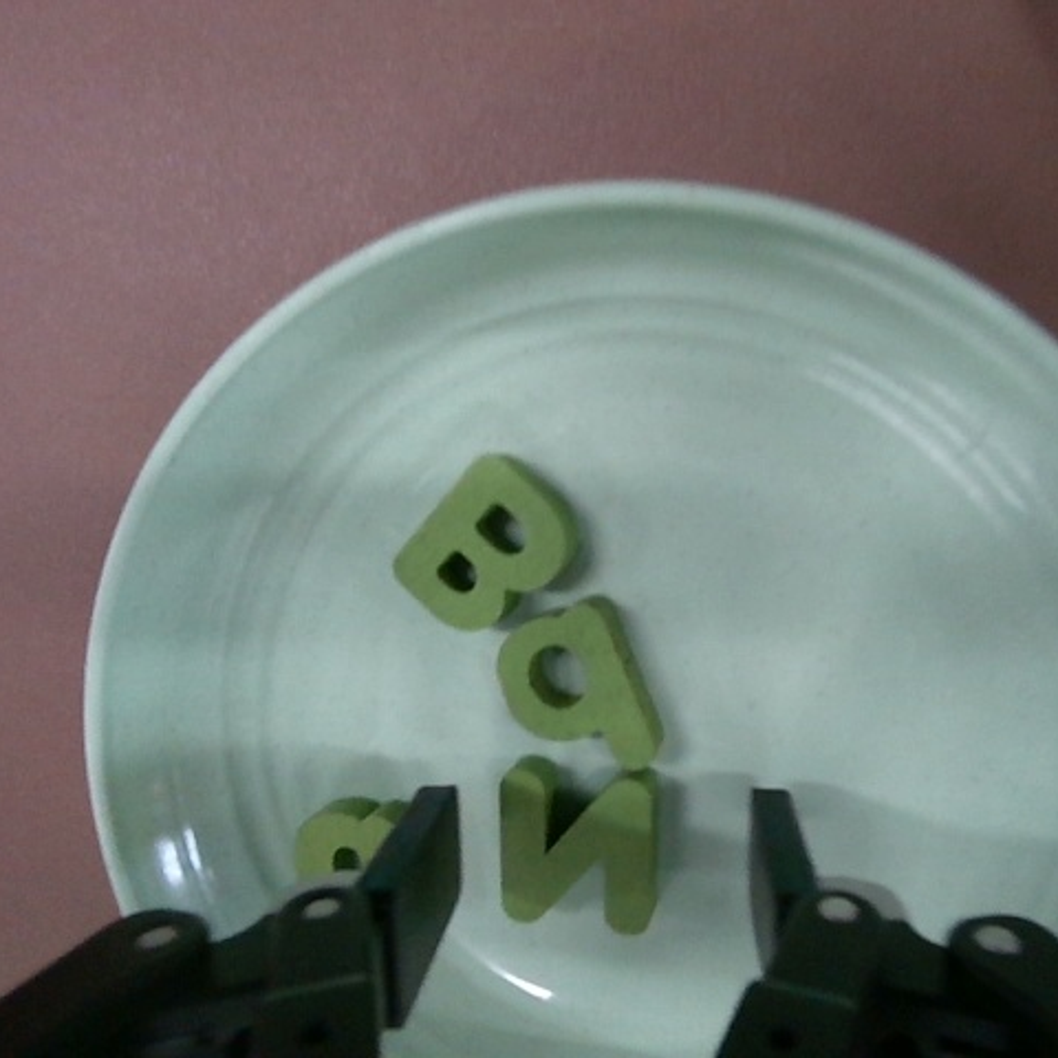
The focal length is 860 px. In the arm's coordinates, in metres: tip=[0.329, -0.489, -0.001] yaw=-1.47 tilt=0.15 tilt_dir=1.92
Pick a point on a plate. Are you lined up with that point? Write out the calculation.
Plate: pixel (935, 618)
Spot straight below the gripper: (601, 861)
Error right in the picture: about 0.060 m
Error up in the picture: about 0.048 m
Picture right, in the arm's axes = (cos(yaw), sin(yaw)) = (cos(-1.47), sin(-1.47)) = (0.101, -0.995)
Picture up, in the arm's axes = (-sin(yaw), cos(yaw)) = (0.995, 0.101)
Move = error right * picture right + error up * picture up = 0.060 * (0.101, -0.995) + 0.048 * (0.995, 0.101) = (0.054, -0.055) m
Goal = tip + move = (0.329, -0.489) + (0.054, -0.055) = (0.383, -0.544) m
Distance to move = sqrt(0.054^2 + (-0.055)^2) = 0.077 m
Lined up (within 0.02 m)? 0.077 >= 0.02, so no
